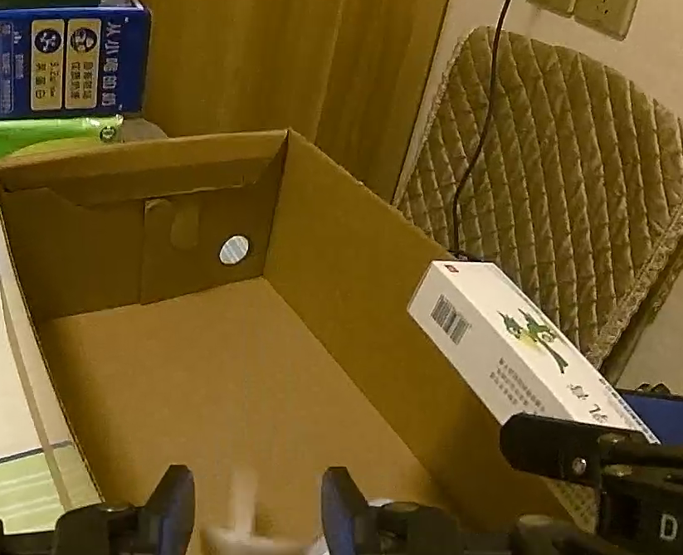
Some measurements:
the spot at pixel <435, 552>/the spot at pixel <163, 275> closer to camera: the spot at pixel <435, 552>
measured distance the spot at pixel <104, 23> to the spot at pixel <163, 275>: 203mm
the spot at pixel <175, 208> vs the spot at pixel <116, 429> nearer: the spot at pixel <116, 429>
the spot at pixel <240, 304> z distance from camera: 460mm
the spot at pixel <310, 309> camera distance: 452mm
